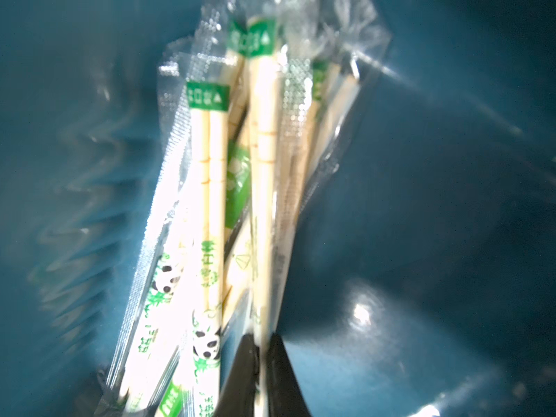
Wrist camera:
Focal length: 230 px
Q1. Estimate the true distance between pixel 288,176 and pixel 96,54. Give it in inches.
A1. 2.0 inches

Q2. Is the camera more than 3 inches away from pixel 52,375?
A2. yes

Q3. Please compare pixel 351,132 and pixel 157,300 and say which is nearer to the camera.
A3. pixel 351,132

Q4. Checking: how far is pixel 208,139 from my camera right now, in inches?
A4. 2.4 inches

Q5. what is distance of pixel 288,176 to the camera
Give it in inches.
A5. 2.6 inches

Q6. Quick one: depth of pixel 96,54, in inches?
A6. 1.8 inches

